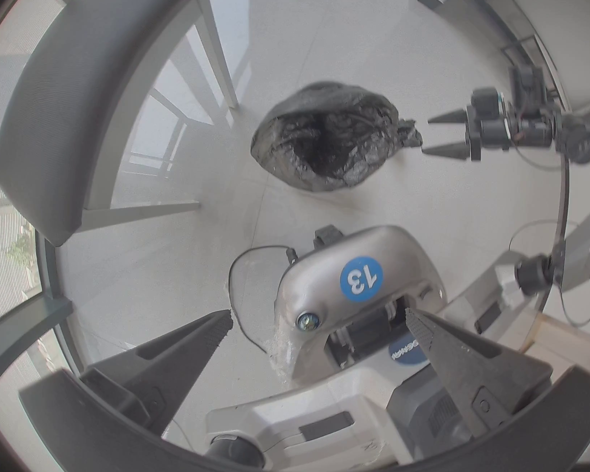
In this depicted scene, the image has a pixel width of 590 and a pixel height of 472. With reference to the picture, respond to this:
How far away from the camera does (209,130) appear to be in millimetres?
493

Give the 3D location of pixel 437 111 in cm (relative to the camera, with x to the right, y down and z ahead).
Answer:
(61.8, -54.5, 57.2)

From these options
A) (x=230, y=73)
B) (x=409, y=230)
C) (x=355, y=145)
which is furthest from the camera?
(x=409, y=230)

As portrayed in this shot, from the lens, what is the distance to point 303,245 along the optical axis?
60.1 centimetres

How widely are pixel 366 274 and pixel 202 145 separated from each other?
57.0 centimetres

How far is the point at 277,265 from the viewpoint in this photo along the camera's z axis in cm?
60.1

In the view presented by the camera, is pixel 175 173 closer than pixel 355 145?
No

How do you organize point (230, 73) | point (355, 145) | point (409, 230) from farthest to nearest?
point (409, 230) > point (230, 73) > point (355, 145)

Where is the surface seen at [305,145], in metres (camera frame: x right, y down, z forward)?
(0.019, -0.182, 0.348)

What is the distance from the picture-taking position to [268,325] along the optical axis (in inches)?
25.15

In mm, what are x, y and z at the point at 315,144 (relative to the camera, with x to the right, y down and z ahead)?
(41, -199, 376)

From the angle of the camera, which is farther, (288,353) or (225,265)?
(225,265)

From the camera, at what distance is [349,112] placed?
32.6cm

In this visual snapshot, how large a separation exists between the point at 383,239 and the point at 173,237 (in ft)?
1.962

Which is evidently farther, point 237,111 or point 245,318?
point 245,318

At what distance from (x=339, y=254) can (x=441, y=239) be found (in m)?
0.648

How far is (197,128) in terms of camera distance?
486 millimetres

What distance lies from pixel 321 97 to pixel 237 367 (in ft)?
2.955

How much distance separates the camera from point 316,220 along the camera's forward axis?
0.593 metres

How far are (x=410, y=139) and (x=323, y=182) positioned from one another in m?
0.337

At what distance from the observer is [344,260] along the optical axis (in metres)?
0.365

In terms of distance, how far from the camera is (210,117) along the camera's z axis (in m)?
0.485

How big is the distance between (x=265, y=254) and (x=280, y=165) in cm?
32.8
